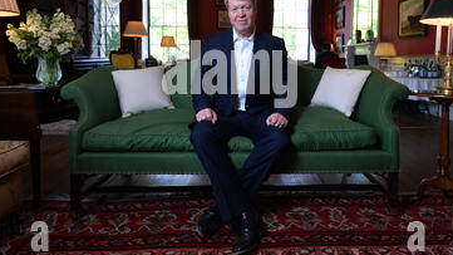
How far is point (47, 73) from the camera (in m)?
2.146
